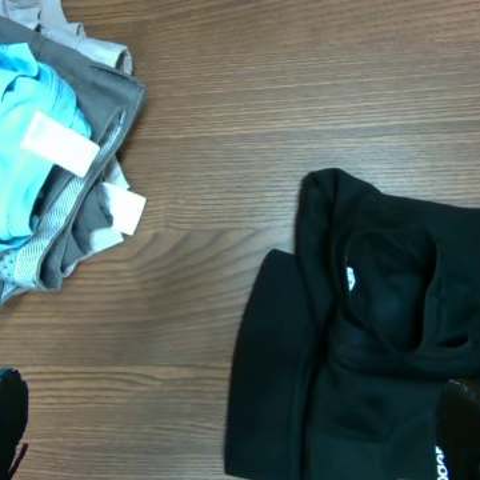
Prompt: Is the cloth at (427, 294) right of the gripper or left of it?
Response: right

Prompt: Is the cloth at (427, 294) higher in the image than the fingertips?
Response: yes

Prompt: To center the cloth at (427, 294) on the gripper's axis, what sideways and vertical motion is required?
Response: 15.7 cm to the right and 12.1 cm down

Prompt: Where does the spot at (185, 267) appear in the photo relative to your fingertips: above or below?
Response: above

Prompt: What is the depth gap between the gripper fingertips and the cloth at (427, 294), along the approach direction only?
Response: 22.6 cm

